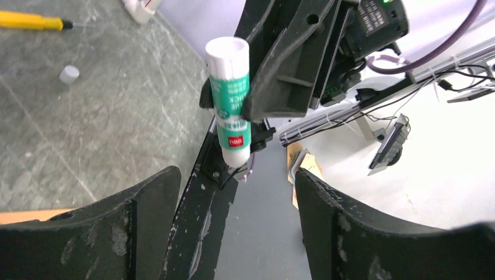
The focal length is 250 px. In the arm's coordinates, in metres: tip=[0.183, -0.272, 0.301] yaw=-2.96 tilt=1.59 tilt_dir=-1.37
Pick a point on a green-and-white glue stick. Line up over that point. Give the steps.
Green-and-white glue stick: at (227, 49)
Spot straight below the gripper: (58, 259)
Error right in the image: about -0.053 m, ignoring height (the point only appears right of the landing spot because of the viewpoint)
Error up in the image: about 0.017 m
Image right, in the arm's axes = (cos(yaw), sin(yaw)) = (cos(-2.96), sin(-2.96)) = (-0.984, -0.181)
Image up, in the arm's axes = (-sin(yaw), cos(yaw)) = (0.181, -0.984)
Move = error right * image right + error up * image up = -0.053 * (-0.984, -0.181) + 0.017 * (0.181, -0.984) = (0.055, -0.007) m
Goal = tip + move = (0.183, -0.272) + (0.055, -0.007) = (0.238, -0.279) m
Length of the move = sqrt(0.055^2 + (-0.007)^2) = 0.055 m
Lined up to begin with (within 0.02 m)? 0.055 >= 0.02, so no
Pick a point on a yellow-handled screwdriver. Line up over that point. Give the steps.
Yellow-handled screwdriver: at (14, 20)
Spot straight below the gripper: (58, 259)
Error right in the image: about -0.189 m
Error up in the image: about 0.271 m
Image right, in the arm's axes = (cos(yaw), sin(yaw)) = (cos(-2.96), sin(-2.96)) = (-0.984, -0.181)
Image up, in the arm's axes = (-sin(yaw), cos(yaw)) = (0.181, -0.984)
Move = error right * image right + error up * image up = -0.189 * (-0.984, -0.181) + 0.271 * (0.181, -0.984) = (0.235, -0.232) m
Goal = tip + move = (0.183, -0.272) + (0.235, -0.232) = (0.418, -0.504) m
Length of the move = sqrt(0.235^2 + (-0.232)^2) = 0.330 m
Lined up to begin with (within 0.02 m)? 0.330 >= 0.02, so no
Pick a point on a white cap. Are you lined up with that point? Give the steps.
White cap: at (69, 74)
Spot straight below the gripper: (58, 259)
Error right in the image: about -0.102 m, ignoring height (the point only appears right of the landing spot because of the viewpoint)
Error up in the image: about 0.235 m
Image right, in the arm's axes = (cos(yaw), sin(yaw)) = (cos(-2.96), sin(-2.96)) = (-0.984, -0.181)
Image up, in the arm's axes = (-sin(yaw), cos(yaw)) = (0.181, -0.984)
Move = error right * image right + error up * image up = -0.102 * (-0.984, -0.181) + 0.235 * (0.181, -0.984) = (0.143, -0.213) m
Goal = tip + move = (0.183, -0.272) + (0.143, -0.213) = (0.326, -0.485) m
Length of the move = sqrt(0.143^2 + (-0.213)^2) = 0.257 m
Lined up (within 0.02 m)? 0.257 >= 0.02, so no
